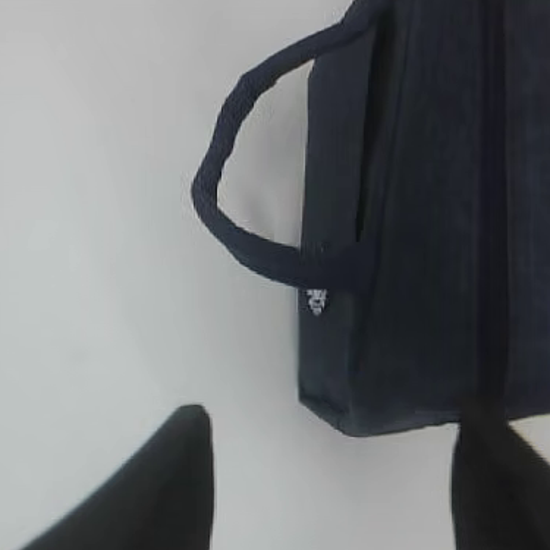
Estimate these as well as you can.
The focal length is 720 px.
The left/right displacement of the bag at (462, 266) relative to the tool tip is 2.0 inches to the right.
